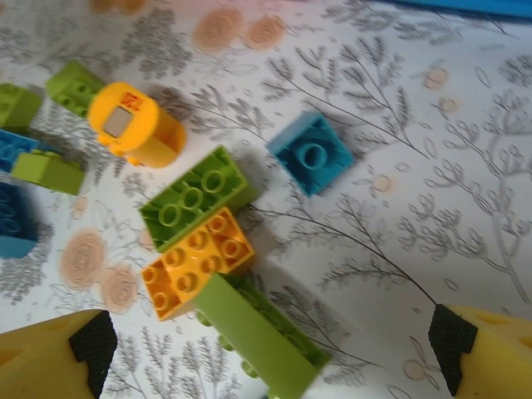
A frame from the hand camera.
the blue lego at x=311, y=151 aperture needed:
3.1 centimetres.
